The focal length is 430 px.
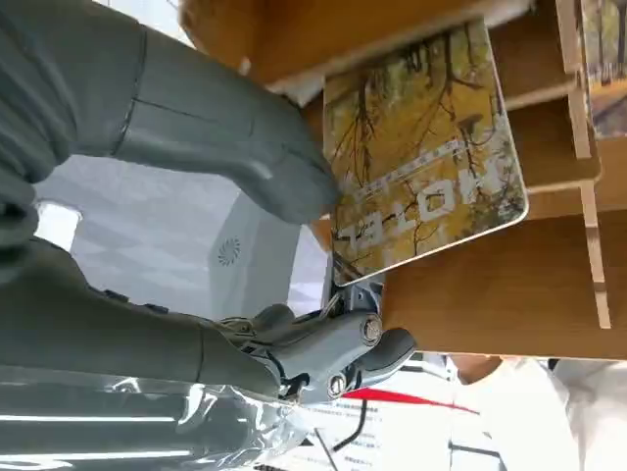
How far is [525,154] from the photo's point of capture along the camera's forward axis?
0.358 ft

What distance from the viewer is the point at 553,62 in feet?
0.292

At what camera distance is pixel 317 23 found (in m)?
0.116

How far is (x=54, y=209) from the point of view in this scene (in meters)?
2.582

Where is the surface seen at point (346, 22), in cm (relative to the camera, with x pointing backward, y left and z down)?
(-10.9, -0.9, -5.5)

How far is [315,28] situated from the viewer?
11.6 centimetres

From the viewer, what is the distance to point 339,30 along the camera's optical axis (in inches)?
4.31

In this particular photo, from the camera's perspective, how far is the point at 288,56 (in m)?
0.120

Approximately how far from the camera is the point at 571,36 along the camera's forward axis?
8.0 cm

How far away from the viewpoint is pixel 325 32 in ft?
0.370
